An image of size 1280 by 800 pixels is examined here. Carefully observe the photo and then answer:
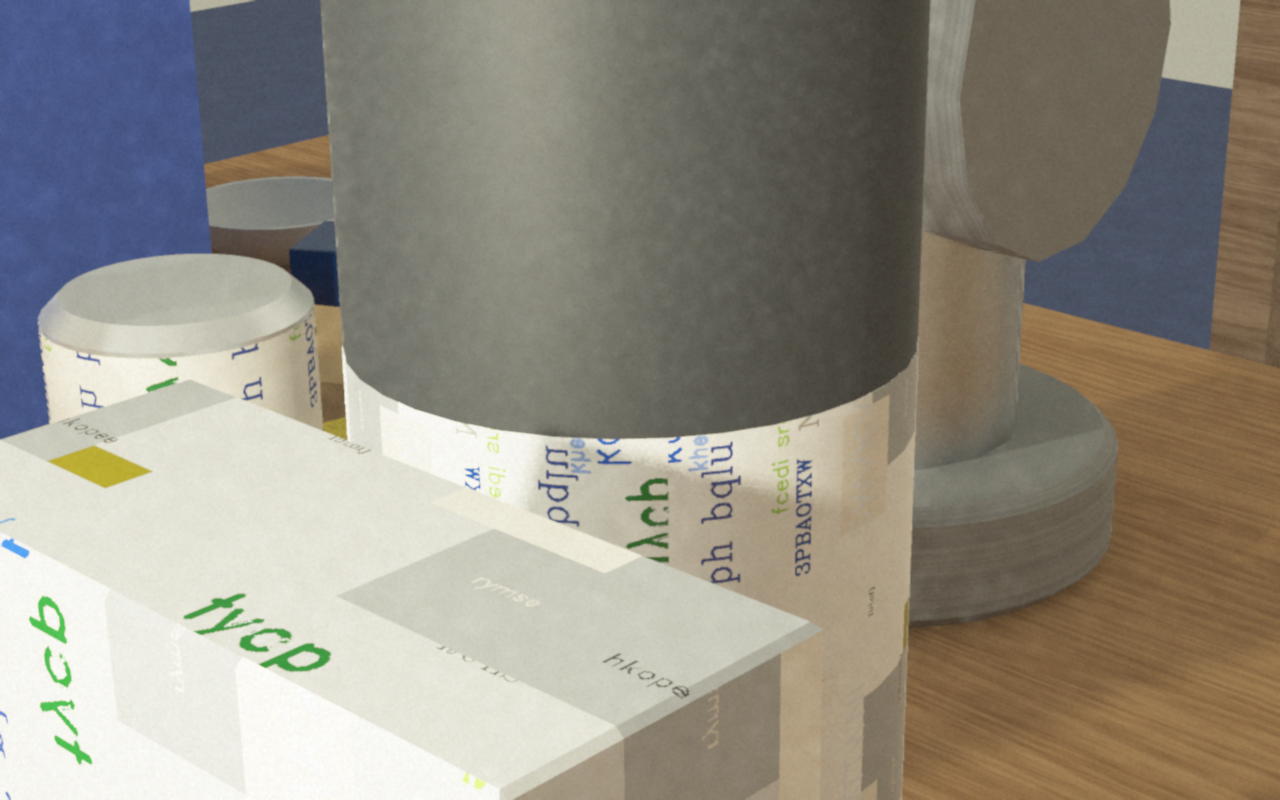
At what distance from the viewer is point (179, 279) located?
1.409ft

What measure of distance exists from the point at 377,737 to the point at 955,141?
378 millimetres

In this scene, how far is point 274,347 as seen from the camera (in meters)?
0.412

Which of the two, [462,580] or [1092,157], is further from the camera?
[1092,157]

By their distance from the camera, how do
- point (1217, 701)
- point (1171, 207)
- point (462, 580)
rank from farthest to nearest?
point (1171, 207), point (1217, 701), point (462, 580)

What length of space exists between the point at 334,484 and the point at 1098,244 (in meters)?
3.840

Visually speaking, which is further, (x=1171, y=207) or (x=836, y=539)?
(x=1171, y=207)

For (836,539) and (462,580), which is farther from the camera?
(836,539)

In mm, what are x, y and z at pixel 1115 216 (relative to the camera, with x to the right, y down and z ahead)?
(899, -347, 4106)

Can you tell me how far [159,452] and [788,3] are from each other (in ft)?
0.346

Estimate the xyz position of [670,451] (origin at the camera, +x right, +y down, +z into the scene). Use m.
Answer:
(0.004, 0.007, 0.294)

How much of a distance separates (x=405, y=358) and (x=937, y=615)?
298 millimetres

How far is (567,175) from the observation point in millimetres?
281

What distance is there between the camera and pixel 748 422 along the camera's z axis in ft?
0.970

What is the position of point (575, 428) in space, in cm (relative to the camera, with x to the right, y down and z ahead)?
(-0.9, 0.4, 29.3)

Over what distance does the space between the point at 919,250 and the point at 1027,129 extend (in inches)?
9.22

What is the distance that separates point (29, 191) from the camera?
60.3 centimetres

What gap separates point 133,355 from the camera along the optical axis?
1.317 feet

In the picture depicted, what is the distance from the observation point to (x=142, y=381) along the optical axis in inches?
15.87

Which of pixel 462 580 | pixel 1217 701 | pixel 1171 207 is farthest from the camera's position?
pixel 1171 207

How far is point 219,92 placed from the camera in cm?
515.6

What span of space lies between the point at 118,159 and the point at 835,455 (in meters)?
0.378

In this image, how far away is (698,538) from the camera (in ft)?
0.983
